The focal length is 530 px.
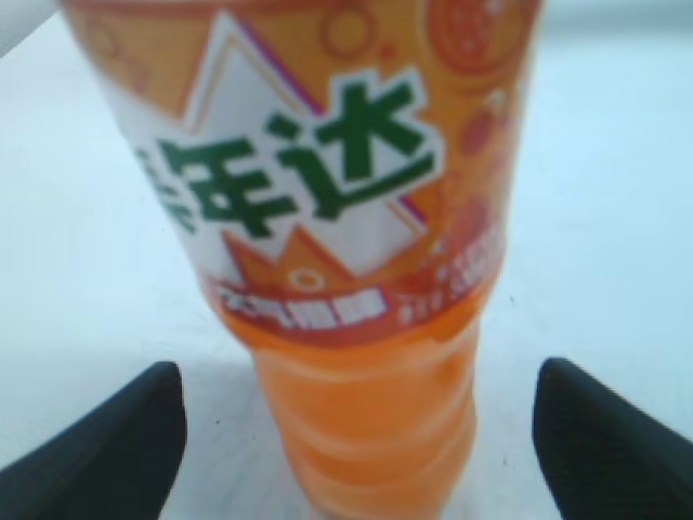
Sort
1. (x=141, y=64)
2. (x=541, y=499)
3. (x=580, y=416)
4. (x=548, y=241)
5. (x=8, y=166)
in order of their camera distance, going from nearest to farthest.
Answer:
(x=141, y=64)
(x=580, y=416)
(x=541, y=499)
(x=548, y=241)
(x=8, y=166)

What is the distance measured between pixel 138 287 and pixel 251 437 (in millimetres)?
98

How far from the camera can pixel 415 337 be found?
0.280 feet

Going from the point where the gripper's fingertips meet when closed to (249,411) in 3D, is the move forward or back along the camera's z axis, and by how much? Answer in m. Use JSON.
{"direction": "forward", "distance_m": 0.078}

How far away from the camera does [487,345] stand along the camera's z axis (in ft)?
0.68

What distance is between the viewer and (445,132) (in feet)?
0.20

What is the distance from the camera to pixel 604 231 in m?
0.24

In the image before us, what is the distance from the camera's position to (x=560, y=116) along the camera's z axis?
30.6cm

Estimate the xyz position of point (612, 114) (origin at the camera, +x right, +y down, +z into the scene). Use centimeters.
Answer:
(14.9, -7.2, 30.1)

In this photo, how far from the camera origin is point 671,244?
0.759ft

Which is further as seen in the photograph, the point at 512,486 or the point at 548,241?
the point at 548,241

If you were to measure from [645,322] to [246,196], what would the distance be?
19.6 cm

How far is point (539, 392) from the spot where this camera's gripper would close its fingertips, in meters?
0.04

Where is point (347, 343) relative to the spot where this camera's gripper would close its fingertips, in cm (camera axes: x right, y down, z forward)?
(-0.3, -2.0, -3.8)

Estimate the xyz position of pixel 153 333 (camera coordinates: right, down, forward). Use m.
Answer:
(-0.082, 0.039, 0.228)

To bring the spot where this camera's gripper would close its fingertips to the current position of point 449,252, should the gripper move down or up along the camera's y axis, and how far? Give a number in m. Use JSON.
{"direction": "up", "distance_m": 0.034}

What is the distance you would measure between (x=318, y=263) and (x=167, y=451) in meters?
0.07

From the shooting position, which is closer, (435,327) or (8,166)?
(435,327)

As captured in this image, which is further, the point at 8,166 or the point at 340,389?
the point at 8,166

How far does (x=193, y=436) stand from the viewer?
0.636 feet

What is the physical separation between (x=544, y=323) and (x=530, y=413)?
39 mm

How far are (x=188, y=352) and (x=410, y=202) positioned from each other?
0.18 metres

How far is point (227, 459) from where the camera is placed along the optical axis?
0.19 metres

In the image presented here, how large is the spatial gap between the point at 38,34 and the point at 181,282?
1.186 ft

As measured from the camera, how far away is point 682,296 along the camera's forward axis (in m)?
0.21

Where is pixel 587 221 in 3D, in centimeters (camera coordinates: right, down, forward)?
(11.0, -1.0, 24.6)

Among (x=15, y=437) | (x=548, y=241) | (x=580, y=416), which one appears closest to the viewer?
(x=580, y=416)
